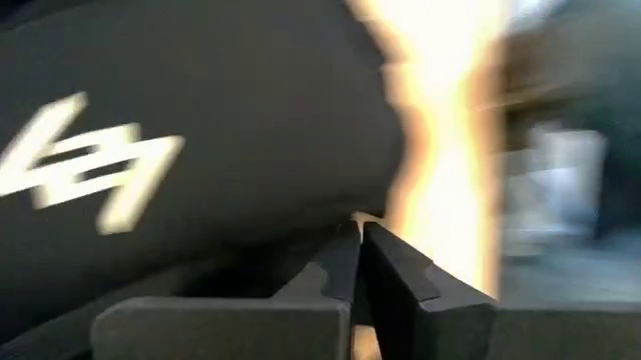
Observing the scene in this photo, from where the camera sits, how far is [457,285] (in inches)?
2.55

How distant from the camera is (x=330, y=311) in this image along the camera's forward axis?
3.5cm

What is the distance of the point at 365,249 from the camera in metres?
0.089

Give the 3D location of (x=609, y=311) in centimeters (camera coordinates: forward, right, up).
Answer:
(3.4, 3.1, -1.4)

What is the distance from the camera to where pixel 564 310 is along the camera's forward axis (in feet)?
0.113

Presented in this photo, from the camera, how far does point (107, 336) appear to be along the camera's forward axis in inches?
1.37

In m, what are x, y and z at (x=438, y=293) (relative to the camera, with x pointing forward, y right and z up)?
(0.061, 0.022, -0.021)

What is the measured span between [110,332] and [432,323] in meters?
0.042

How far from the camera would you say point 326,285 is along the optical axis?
0.064 meters

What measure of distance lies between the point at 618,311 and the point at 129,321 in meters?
0.052

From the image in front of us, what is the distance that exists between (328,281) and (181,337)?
0.035m

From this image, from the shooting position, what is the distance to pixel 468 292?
0.205 feet

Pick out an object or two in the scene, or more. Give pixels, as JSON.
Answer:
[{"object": "white lettering", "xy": [91, 170]}]

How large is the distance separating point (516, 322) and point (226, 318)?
31mm

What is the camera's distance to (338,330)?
3.5 centimetres
